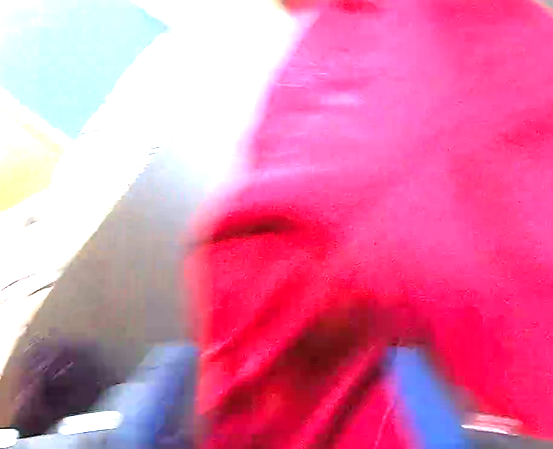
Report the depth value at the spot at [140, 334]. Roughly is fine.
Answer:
276 mm
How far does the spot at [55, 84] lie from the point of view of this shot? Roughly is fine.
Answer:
708 mm
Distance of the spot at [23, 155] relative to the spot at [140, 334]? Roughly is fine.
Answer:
754 mm
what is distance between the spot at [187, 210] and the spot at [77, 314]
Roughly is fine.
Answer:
183 mm
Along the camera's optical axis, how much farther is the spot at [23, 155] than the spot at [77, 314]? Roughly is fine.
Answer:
410 mm
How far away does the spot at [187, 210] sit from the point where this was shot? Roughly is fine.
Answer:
292 mm
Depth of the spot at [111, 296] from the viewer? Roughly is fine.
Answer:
317 mm
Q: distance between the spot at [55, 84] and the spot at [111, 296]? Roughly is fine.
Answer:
663 mm
